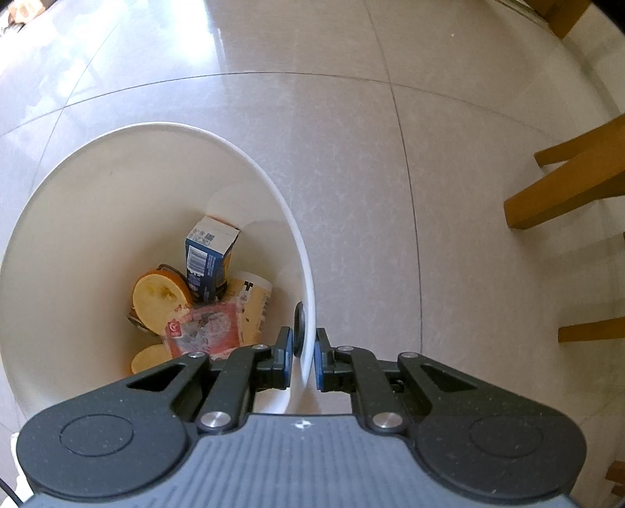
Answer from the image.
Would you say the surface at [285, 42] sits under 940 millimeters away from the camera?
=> Yep
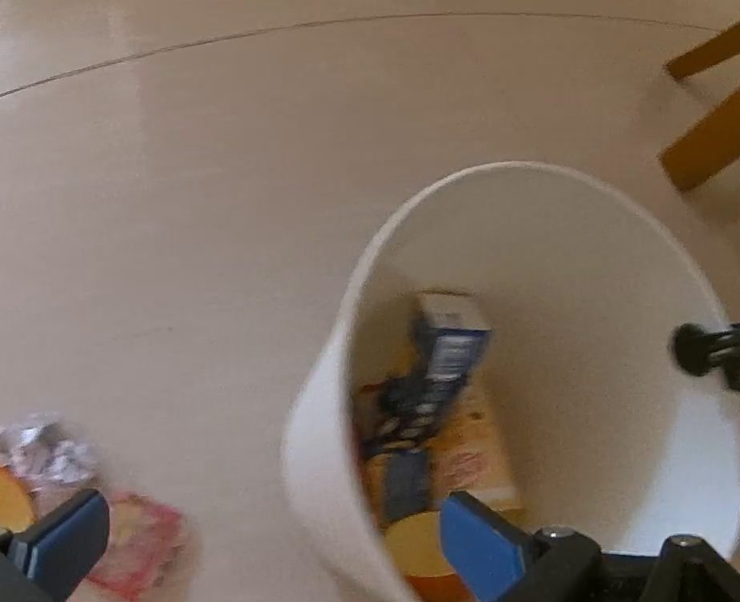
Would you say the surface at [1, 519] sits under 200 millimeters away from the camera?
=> Nope
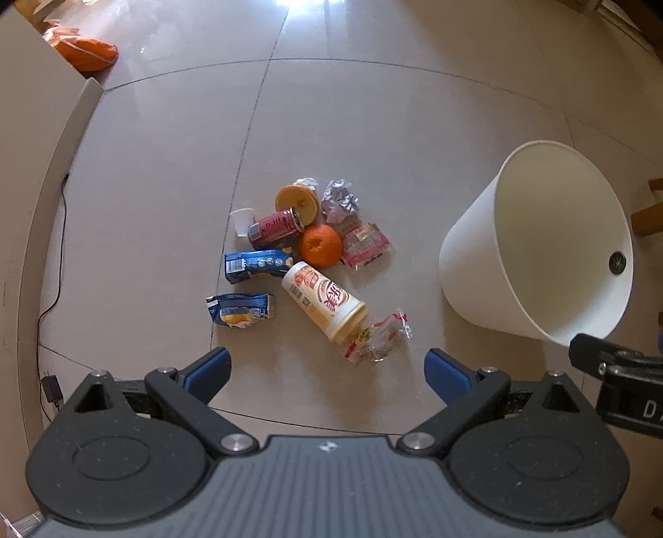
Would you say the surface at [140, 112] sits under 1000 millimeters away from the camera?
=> Yep
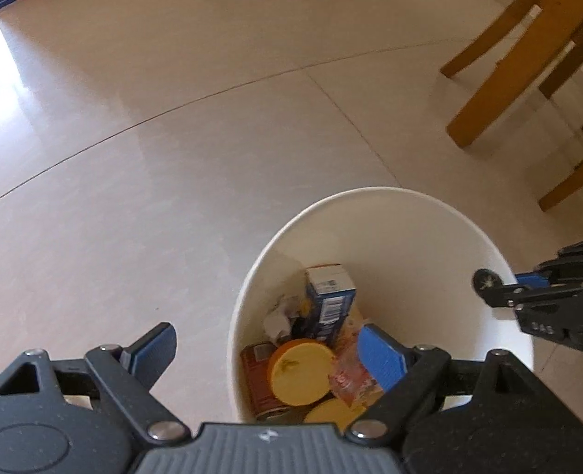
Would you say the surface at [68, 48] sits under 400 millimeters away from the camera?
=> Nope
